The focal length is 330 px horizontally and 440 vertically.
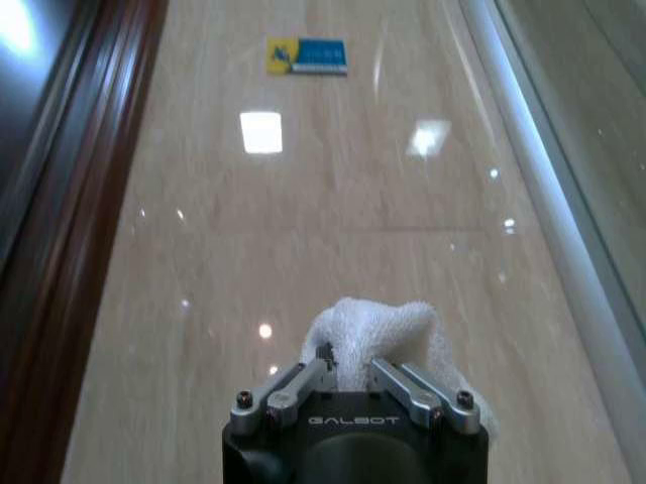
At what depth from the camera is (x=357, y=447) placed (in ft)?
0.370

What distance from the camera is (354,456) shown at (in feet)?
0.363

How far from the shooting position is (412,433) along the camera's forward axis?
12.3 centimetres

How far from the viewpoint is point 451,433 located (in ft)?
0.407

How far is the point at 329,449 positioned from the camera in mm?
113

